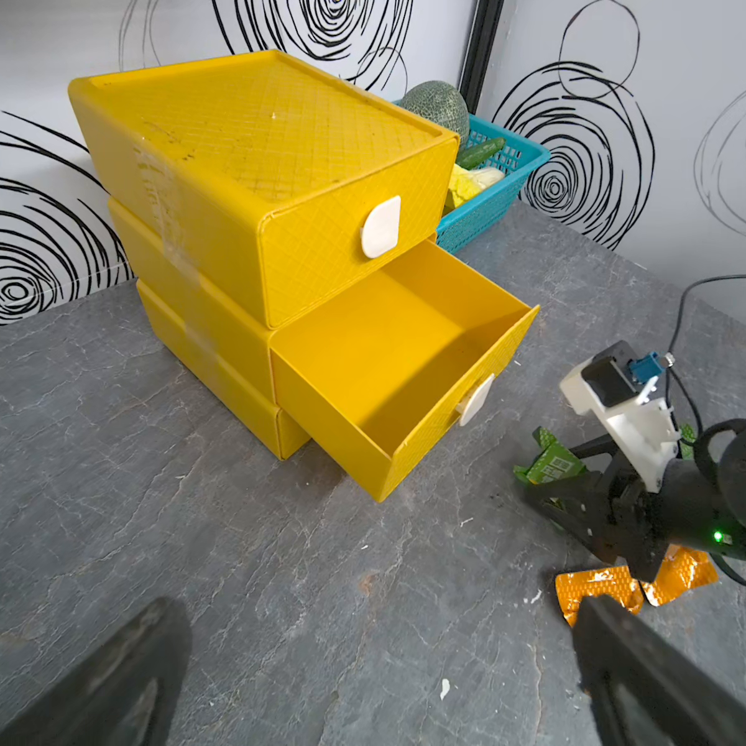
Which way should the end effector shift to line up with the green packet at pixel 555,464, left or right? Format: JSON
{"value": "right"}
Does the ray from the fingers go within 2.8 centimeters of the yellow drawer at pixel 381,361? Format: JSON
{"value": false}
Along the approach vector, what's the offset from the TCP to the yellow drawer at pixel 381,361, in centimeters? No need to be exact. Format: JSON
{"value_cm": 26}
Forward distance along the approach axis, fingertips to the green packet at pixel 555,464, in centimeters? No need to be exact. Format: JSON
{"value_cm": 23}
